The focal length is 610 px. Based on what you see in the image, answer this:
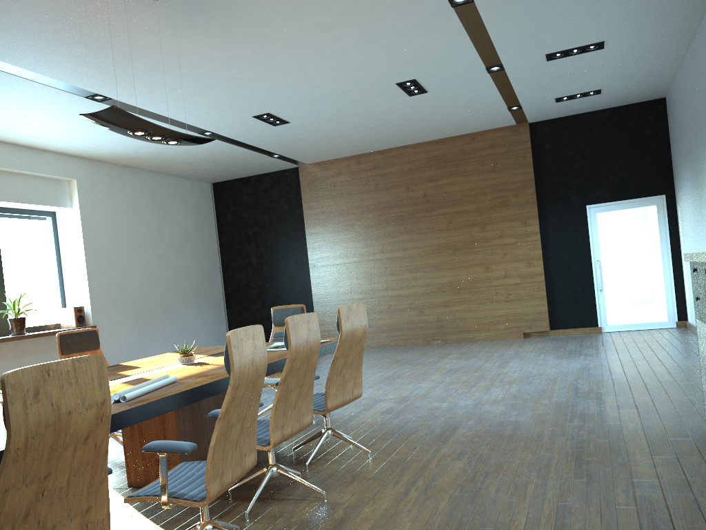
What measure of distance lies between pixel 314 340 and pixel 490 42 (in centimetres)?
454

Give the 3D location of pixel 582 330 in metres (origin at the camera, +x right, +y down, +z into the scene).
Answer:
(3.92, 0.64, 10.42)

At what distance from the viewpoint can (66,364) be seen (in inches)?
79.0

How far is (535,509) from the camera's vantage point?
10.4 feet

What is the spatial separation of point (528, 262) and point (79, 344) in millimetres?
7580

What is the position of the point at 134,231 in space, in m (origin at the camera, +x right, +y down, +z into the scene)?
(-3.81, -1.07, 10.64)

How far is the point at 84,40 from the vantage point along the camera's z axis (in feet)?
18.1

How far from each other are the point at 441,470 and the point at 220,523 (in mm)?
1541

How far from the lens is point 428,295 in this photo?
11297 mm

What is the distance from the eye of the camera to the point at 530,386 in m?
6.43

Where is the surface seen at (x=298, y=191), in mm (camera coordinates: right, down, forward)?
(-1100, -2039, 12252)

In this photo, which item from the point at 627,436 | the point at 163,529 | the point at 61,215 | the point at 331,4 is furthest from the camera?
the point at 61,215

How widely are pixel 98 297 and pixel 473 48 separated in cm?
675

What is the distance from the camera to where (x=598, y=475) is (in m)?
3.58

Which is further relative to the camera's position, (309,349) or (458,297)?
(458,297)

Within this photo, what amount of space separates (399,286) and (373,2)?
661cm

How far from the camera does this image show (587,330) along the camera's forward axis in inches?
409

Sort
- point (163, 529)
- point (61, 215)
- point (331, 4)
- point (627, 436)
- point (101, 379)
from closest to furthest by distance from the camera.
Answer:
point (101, 379) → point (163, 529) → point (627, 436) → point (331, 4) → point (61, 215)

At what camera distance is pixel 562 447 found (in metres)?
4.19

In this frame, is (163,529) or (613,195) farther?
(613,195)

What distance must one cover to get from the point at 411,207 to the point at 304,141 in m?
2.40

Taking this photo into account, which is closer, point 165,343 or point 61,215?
point 61,215

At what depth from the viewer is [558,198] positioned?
10482 mm
